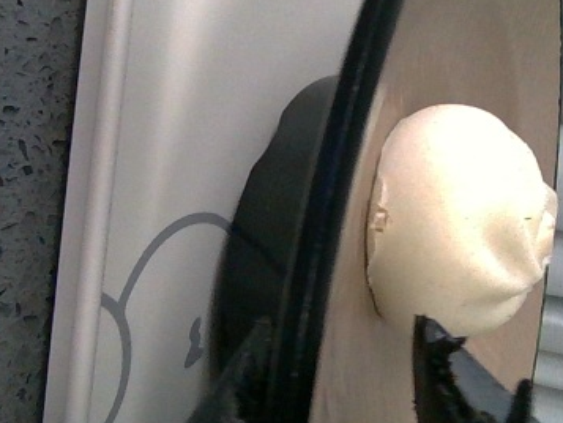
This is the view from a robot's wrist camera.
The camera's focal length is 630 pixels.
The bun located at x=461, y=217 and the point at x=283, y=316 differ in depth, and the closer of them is the point at x=283, y=316.
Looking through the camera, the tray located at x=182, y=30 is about 0.123 m away.
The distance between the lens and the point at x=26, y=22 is 0.096 m.
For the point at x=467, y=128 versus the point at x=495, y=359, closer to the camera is the point at x=467, y=128.
